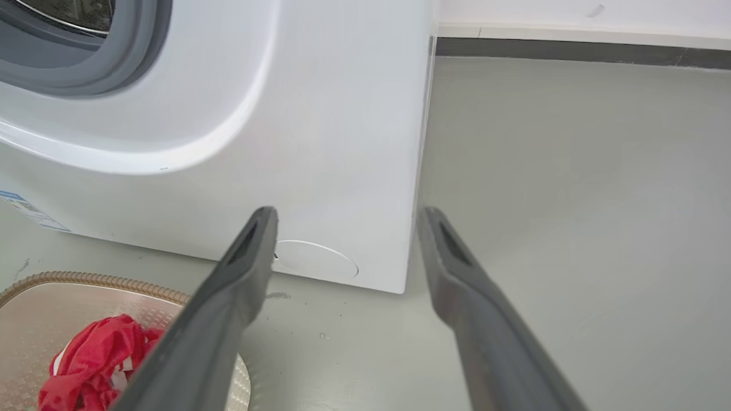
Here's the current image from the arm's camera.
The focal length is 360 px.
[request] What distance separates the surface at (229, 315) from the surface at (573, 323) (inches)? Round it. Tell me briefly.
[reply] The distance separating the surface at (229, 315) and the surface at (573, 323) is roughly 20 inches.
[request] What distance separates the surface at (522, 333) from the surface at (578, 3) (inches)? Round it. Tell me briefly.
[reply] The distance separating the surface at (522, 333) and the surface at (578, 3) is roughly 32 inches.
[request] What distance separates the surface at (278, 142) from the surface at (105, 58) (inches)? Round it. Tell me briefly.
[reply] The distance separating the surface at (278, 142) and the surface at (105, 58) is roughly 6 inches.
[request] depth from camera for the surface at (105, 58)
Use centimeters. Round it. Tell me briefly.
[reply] The estimated depth of the surface at (105, 58) from the camera is 24 centimeters.
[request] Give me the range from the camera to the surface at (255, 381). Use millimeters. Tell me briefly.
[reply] From the lens, the surface at (255, 381) is about 444 millimeters away.
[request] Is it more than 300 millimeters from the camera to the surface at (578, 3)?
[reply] yes
